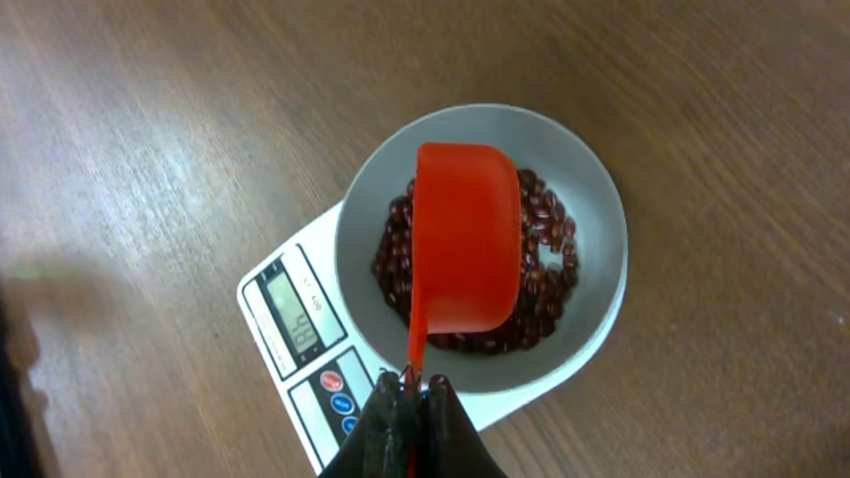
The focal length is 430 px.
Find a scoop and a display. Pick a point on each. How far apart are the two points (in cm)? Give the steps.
Scoop: pixel (468, 233), depth ≈ 11.0 cm
Display: pixel (290, 310), depth ≈ 26.9 cm
Gap in the image plane ≈ 10.5 cm
Depth gap = 26.9 - 11.0 = 15.9 cm
Straight-line distance = √(gap in the image plane² + depth gap²) = √(10.5² + 15.9²) = 19.1 cm
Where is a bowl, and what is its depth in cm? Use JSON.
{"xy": [538, 144], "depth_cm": 18.9}
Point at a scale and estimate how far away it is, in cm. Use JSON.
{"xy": [323, 363], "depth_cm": 25.7}
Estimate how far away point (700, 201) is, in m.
0.23
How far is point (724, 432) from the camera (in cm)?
21.3
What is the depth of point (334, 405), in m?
0.25
